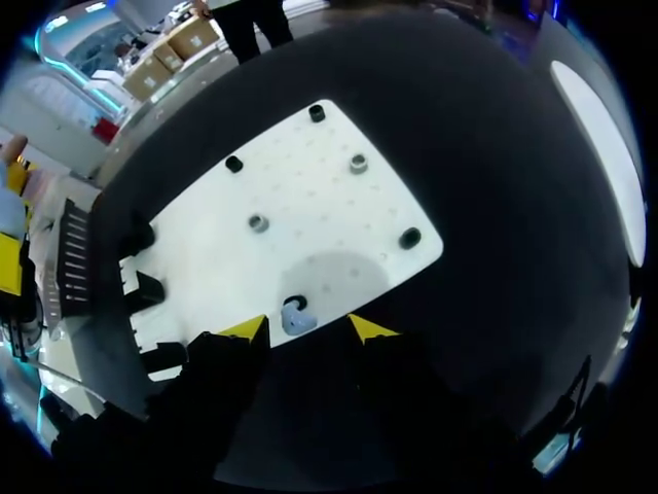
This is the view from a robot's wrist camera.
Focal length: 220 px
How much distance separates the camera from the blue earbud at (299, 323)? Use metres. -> 0.107 metres, roughly.
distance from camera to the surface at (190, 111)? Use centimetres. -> Around 22.4 centimetres.
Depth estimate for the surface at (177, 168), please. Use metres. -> Somewhere near 0.198 metres.
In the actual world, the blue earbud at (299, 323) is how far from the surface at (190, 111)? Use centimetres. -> About 29.8 centimetres apart.
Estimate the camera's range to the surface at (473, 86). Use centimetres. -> Looks like 13.9 centimetres.
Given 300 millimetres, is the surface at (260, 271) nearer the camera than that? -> Yes
